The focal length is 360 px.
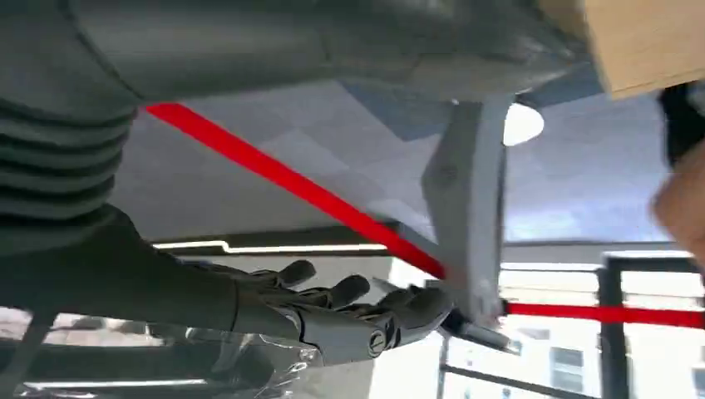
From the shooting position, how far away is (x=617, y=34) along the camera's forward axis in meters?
0.355

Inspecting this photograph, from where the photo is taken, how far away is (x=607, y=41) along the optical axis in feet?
1.189

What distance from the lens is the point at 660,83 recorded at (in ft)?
1.294

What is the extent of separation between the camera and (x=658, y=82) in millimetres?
393
